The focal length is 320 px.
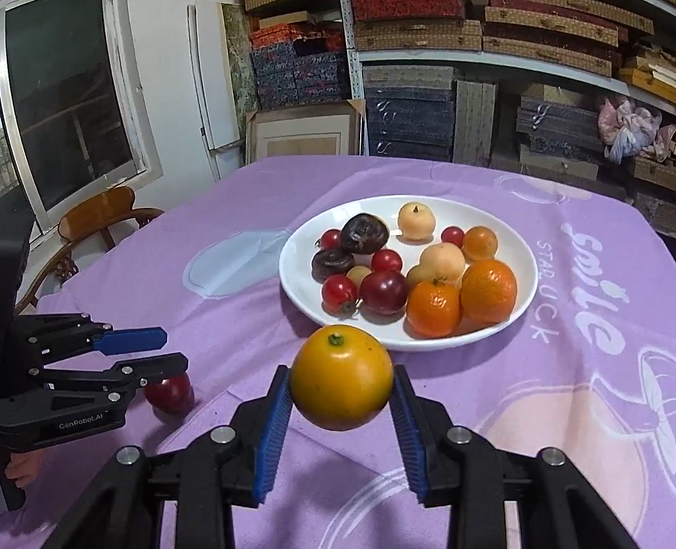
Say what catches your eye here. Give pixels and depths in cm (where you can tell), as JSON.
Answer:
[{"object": "wooden chair", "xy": [99, 218], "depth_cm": 88.2}, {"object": "white plate", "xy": [293, 286], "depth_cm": 29.1}, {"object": "yellow-orange fruit", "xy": [341, 384], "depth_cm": 9.6}, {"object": "purple cloth", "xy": [606, 370], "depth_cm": 19.7}, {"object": "window", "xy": [31, 109]}]

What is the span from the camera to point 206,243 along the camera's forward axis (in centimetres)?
45.8

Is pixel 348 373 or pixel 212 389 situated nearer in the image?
pixel 348 373

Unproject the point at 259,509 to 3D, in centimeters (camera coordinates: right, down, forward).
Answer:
(-5.0, 14.6, 15.7)

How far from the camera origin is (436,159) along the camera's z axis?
1.32m

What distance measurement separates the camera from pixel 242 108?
5.050ft

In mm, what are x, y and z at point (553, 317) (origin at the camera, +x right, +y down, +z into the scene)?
(208, 38, 257)

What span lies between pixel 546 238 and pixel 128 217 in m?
1.21

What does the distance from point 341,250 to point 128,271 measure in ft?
1.15

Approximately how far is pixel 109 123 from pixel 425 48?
1.45m

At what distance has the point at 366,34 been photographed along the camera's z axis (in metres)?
1.08

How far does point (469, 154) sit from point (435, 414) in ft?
4.59

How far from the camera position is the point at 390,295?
0.26 metres

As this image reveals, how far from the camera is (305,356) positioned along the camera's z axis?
0.10 m

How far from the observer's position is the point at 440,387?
22.0 cm

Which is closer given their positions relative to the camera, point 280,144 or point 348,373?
point 348,373

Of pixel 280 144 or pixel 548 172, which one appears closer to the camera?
pixel 548 172

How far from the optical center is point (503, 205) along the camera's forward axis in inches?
18.05
